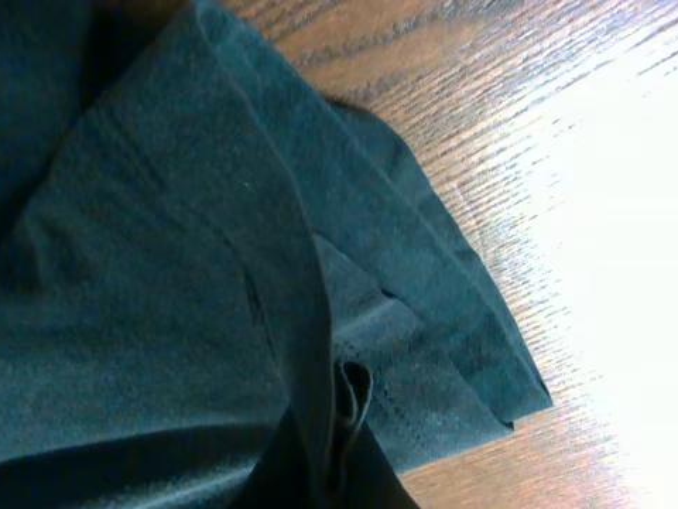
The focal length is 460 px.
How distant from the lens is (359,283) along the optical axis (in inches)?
4.76

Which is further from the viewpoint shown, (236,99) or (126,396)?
(126,396)

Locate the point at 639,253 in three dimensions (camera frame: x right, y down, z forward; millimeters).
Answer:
(82, 0, 128)

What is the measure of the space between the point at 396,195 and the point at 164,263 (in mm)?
64

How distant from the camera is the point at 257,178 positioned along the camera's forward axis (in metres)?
0.110

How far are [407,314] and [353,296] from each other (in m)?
0.016

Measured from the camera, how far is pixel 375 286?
0.400 ft

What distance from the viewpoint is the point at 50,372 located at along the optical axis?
135mm

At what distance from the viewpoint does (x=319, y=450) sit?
2.70 inches

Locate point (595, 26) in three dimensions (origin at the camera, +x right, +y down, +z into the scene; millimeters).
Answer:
(56, -50, 101)

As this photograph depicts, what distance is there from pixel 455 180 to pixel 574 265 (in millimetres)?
44

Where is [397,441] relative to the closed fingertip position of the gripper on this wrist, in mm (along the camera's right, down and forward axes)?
(22, 22, 45)

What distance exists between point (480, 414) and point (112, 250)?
115 millimetres

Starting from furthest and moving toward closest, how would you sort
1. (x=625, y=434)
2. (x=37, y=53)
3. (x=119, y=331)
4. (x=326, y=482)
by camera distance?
(x=625, y=434) → (x=119, y=331) → (x=37, y=53) → (x=326, y=482)

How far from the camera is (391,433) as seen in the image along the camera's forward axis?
0.454 feet

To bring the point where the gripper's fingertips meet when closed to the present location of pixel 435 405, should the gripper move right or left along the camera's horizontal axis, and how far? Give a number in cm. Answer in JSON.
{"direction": "right", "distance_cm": 3.2}

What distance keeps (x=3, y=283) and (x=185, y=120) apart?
72mm

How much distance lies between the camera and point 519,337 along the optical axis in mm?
139

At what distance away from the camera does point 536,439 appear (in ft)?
0.533

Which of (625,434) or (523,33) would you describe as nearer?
(523,33)

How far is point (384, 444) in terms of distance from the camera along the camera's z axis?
140 millimetres

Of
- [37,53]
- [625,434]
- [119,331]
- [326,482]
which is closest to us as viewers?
[326,482]

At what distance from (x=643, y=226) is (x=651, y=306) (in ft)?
0.090

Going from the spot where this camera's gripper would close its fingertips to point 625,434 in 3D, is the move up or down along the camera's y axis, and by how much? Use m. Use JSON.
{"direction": "down", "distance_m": 0.028}

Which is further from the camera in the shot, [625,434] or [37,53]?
[625,434]

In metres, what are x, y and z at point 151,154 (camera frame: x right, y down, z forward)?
(-0.044, -0.024, 0.107)

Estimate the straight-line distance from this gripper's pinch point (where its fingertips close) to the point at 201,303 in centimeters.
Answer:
5.2
